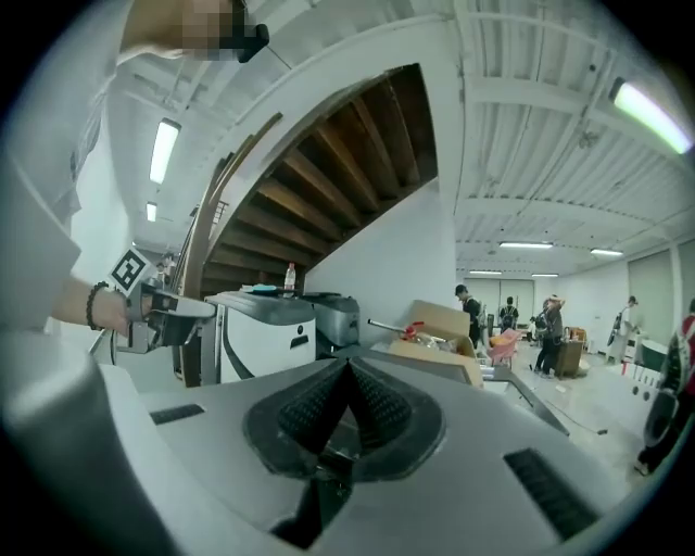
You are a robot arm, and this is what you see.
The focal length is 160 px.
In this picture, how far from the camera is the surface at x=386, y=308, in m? 1.74 metres.
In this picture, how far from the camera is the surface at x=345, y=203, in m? 1.55 metres.
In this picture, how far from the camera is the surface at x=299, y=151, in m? 0.95 metres.
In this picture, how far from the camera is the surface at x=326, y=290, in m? 2.05 metres.
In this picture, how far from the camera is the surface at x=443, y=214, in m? 1.64 metres.
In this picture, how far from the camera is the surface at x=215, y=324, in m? 0.74 metres.
